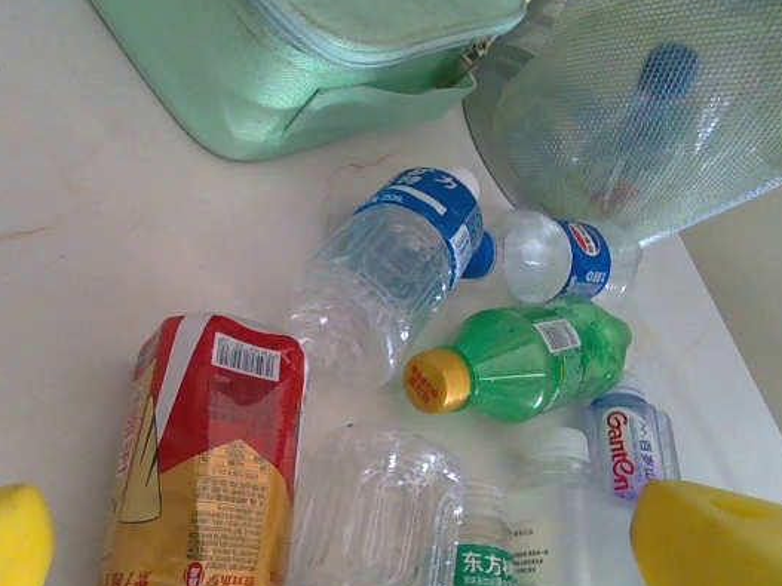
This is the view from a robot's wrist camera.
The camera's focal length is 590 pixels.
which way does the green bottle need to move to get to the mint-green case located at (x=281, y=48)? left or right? left
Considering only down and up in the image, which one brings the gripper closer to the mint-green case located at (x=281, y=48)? up
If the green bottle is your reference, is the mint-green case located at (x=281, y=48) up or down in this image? up
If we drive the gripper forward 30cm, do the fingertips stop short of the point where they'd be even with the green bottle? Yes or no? no
